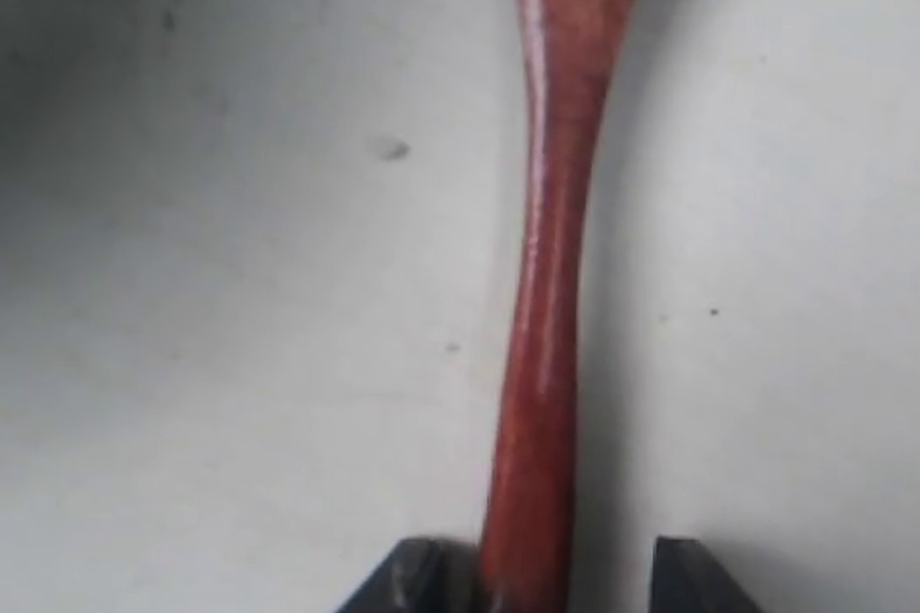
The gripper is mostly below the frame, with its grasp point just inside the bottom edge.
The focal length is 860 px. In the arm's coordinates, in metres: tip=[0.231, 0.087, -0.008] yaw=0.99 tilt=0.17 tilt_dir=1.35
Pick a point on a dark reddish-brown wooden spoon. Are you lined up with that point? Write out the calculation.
Dark reddish-brown wooden spoon: at (571, 25)
Spot straight below the gripper: (552, 598)
Error right in the picture: about 0.000 m
Error up in the picture: about 0.074 m
Picture right, in the arm's axes = (cos(yaw), sin(yaw)) = (cos(0.99), sin(0.99)) = (0.549, 0.836)
Picture up, in the arm's axes = (-sin(yaw), cos(yaw)) = (-0.836, 0.549)
Move = error right * picture right + error up * picture up = 0.000 * (0.549, 0.836) + 0.074 * (-0.836, 0.549) = (-0.062, 0.041) m
New position = tip + move = (0.231, 0.087) + (-0.062, 0.041) = (0.169, 0.128) m
Distance to move = sqrt((-0.062)^2 + 0.041^2) = 0.074 m
Lined up (within 0.02 m)? 0.074 >= 0.02, so no
